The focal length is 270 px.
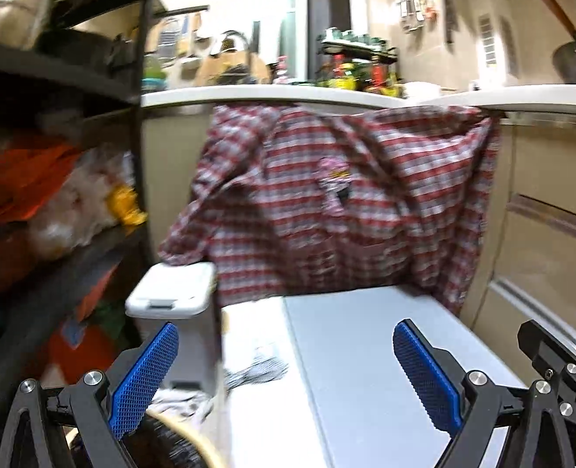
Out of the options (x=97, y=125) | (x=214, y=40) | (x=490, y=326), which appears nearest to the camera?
(x=490, y=326)

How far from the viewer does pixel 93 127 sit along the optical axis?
603 millimetres

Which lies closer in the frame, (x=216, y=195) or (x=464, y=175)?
(x=464, y=175)

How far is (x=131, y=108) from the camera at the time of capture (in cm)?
58.8

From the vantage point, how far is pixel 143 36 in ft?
1.714

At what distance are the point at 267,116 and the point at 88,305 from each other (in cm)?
63.1

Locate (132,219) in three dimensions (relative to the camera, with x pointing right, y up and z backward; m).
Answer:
(-0.425, 0.042, -0.648)

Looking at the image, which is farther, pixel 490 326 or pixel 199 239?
pixel 199 239

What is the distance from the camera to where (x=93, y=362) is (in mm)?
426

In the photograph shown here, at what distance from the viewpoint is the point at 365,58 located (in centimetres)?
107.8

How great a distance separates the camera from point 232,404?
1.154 feet

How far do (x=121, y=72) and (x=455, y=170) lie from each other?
88.2 cm

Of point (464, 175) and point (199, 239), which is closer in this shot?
point (464, 175)

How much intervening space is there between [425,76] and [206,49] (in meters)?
1.027

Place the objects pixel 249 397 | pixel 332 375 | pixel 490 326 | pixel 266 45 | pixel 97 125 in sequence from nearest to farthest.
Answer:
pixel 249 397 → pixel 332 375 → pixel 490 326 → pixel 97 125 → pixel 266 45

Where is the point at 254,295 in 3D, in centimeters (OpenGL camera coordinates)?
(-10.1, -18.4, -78.9)

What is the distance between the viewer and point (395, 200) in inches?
23.71

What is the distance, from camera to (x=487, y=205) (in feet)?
1.563

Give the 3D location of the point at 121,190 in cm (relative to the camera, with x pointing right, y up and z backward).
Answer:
(-45.4, 12.4, -63.2)

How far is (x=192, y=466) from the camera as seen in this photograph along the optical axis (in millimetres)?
239

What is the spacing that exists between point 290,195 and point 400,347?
0.646m

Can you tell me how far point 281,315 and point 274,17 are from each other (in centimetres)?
148.7

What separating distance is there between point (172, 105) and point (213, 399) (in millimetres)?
832
